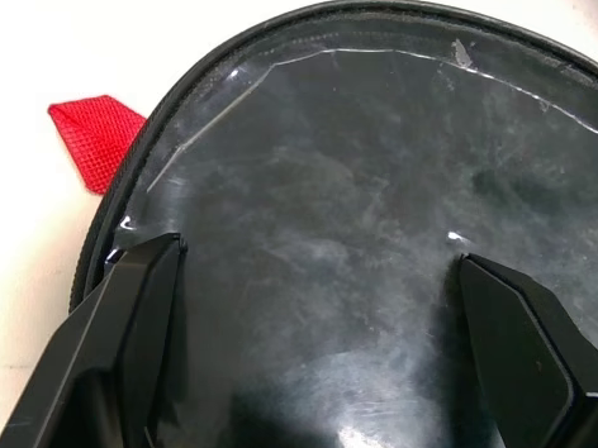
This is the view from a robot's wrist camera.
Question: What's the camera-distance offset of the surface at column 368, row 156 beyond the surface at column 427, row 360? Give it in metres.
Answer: approximately 0.021 meters

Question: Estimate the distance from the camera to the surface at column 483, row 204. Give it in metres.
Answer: approximately 0.138 meters

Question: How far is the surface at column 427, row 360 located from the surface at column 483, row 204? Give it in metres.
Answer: approximately 0.046 meters

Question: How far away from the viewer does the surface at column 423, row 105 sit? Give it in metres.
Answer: approximately 0.149 meters

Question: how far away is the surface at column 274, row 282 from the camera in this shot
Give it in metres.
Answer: approximately 0.122 meters

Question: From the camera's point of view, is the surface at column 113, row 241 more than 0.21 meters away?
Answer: nope

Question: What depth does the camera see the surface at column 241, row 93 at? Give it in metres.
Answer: approximately 0.144 meters

